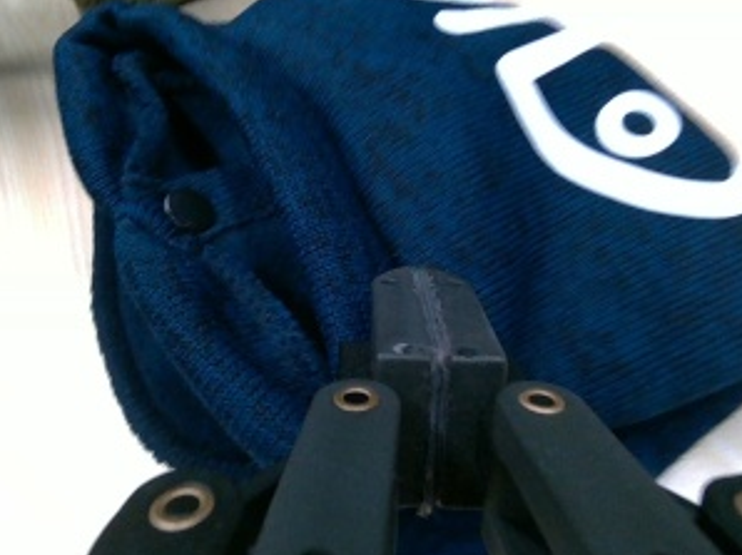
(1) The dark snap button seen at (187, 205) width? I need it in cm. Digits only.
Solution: 1.1
